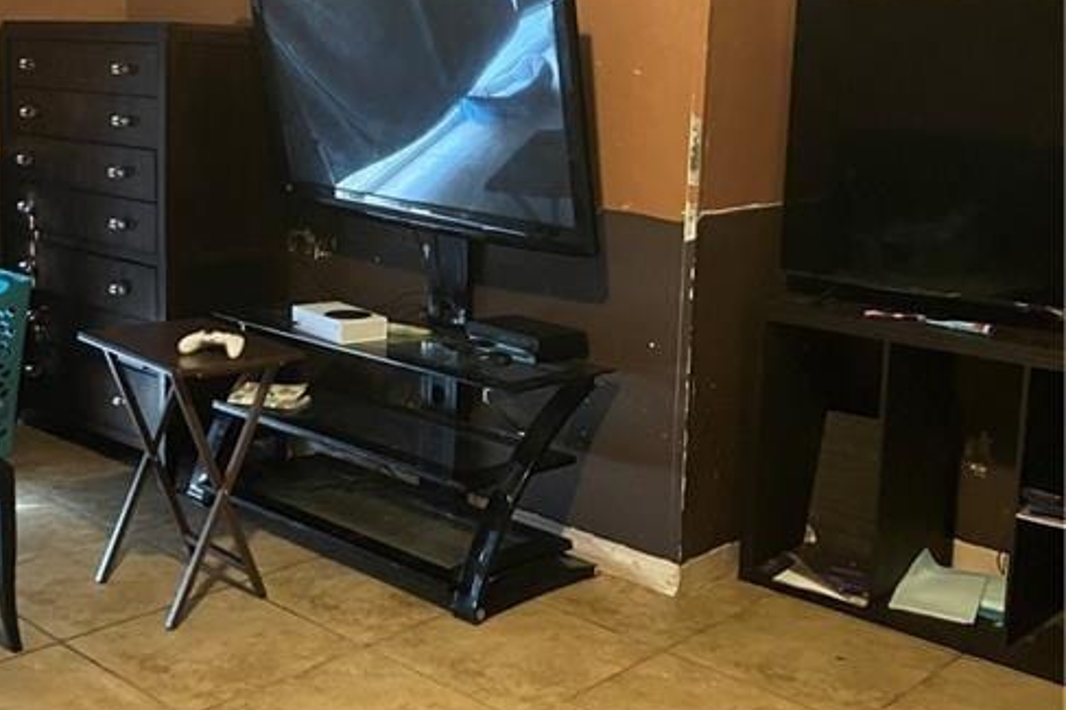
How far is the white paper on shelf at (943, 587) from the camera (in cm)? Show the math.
Endpoints: (899, 579), (981, 604)
Actual span ≈ 20.0 cm
Span in pixels = √((981 − 899)² + (604 − 579)²) = 86 px
Focal length ≈ 1380 px
Depth = focal length × actual span / span in pixels = 1380 × 20.0 / 86 = 320.9 cm
